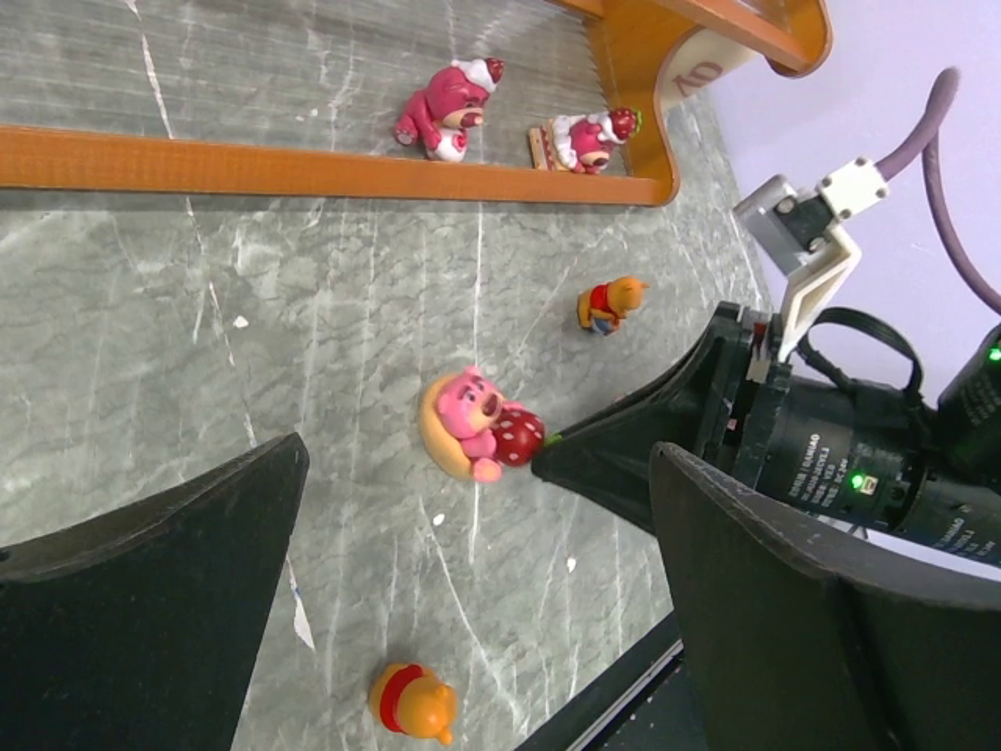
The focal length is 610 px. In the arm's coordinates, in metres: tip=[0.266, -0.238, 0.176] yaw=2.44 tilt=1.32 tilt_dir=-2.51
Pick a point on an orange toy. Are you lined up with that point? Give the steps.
Orange toy: pixel (412, 703)
Where the gripper would land if it went straight down: (234, 512)
Offset right in the image ≈ 0.075 m
Offset up in the image ≈ -0.076 m
Image right, in the arm's axes = (cos(yaw), sin(yaw)) = (cos(2.44), sin(2.44)) = (-0.764, 0.645)
Image up, in the arm's axes = (-sin(yaw), cos(yaw)) = (-0.645, -0.764)
Move = offset right · image right + offset up · image up = 0.075 · (-0.764, 0.645) + (-0.076) · (-0.645, -0.764) = (-0.008, 0.106) m
Goal = tip + move = (0.266, -0.238) + (-0.008, 0.106) = (0.258, -0.132) m
Length of the move = √((-0.008)² + 0.106²) = 0.106 m
Lined up (within 0.02 m)? 0.106 ≥ 0.02, so no
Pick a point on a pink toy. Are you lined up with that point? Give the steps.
Pink toy: pixel (446, 108)
Where the gripper would land if it went straight down: (234, 512)
Offset right in the image ≈ 0.061 m
Offset up in the image ≈ 0.222 m
Image right, in the arm's axes = (cos(yaw), sin(yaw)) = (cos(2.44), sin(2.44)) = (-0.764, 0.645)
Image up, in the arm's axes = (-sin(yaw), cos(yaw)) = (-0.645, -0.764)
Move = offset right · image right + offset up · image up = 0.061 · (-0.764, 0.645) + 0.222 · (-0.645, -0.764) = (-0.190, -0.130) m
Goal = tip + move = (0.266, -0.238) + (-0.190, -0.130) = (0.076, -0.368) m
Length of the move = √((-0.190)² + (-0.130)²) = 0.230 m
Lined up (within 0.02 m)? 0.230 ≥ 0.02, so no
